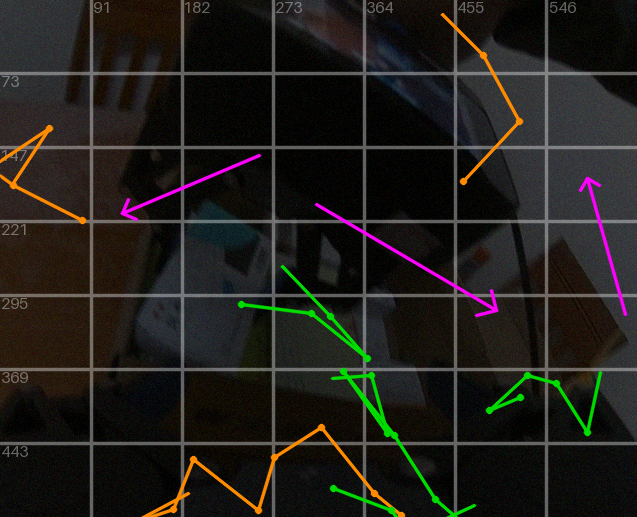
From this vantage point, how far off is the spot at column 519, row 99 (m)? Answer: The depth is 1.043 metres.
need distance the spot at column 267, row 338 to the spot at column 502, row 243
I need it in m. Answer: Just about 1.083 metres.
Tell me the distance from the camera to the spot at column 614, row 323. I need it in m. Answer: 0.720 metres, roughly.
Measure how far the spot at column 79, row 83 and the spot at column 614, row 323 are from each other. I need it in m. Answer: I get 1.477 metres.
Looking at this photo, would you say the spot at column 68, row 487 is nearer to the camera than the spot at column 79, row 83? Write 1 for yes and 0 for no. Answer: 1
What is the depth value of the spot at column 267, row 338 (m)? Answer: About 0.230 metres.
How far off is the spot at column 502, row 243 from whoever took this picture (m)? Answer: Close to 1.102 metres.
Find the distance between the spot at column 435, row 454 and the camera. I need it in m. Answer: Estimated at 0.063 metres.
